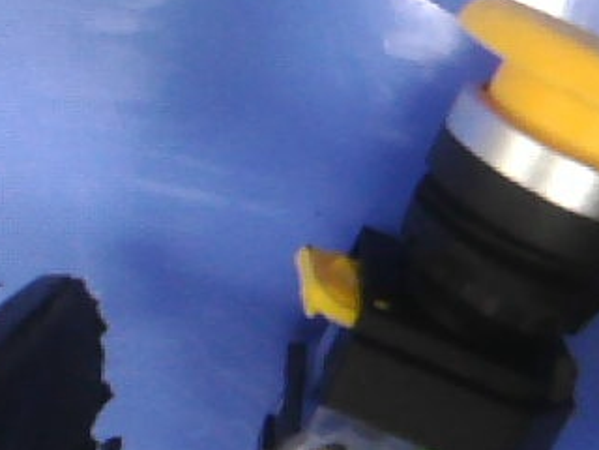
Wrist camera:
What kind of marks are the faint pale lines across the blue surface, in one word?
Streaks
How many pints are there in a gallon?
There are eight pints in a gallon.
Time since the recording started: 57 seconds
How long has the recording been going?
57 seconds
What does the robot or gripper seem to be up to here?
Approaching a black and yellow device
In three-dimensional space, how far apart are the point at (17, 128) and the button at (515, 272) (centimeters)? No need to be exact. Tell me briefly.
approx 7 centimeters
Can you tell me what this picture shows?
A black device with a yellow mushroom-shaped top, a silver ring and a small yellow tab sits against a blue surface, with a dark jagged-edged shape at the lower left.
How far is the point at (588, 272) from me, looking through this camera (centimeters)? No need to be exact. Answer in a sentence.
The point at (588, 272) sits about 11 centimeters away.
